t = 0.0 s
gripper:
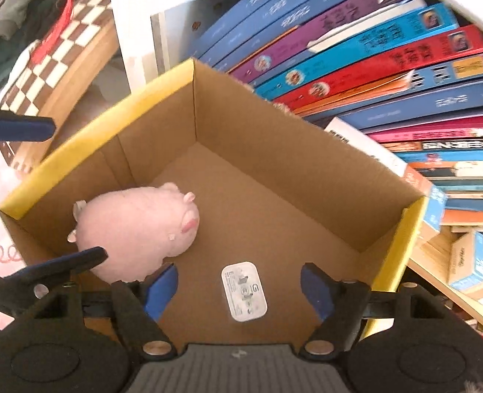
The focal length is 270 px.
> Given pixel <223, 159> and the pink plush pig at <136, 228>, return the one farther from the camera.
pixel <223, 159>
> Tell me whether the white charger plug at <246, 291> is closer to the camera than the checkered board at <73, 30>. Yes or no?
yes
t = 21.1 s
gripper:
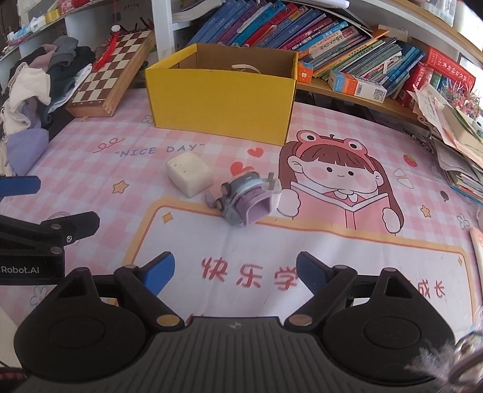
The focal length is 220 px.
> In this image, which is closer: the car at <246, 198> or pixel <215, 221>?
car at <246, 198>
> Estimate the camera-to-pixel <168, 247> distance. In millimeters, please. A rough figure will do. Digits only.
240
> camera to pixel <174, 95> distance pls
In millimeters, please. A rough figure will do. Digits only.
326
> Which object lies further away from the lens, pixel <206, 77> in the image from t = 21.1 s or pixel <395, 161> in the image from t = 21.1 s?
pixel <395, 161> in the image from t = 21.1 s
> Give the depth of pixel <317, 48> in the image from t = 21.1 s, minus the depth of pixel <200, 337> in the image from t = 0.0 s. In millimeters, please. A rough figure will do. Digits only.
201
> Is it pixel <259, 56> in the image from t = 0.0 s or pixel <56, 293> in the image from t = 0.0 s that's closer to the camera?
pixel <56, 293> in the image from t = 0.0 s
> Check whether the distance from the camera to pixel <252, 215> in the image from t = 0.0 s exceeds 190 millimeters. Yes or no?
yes
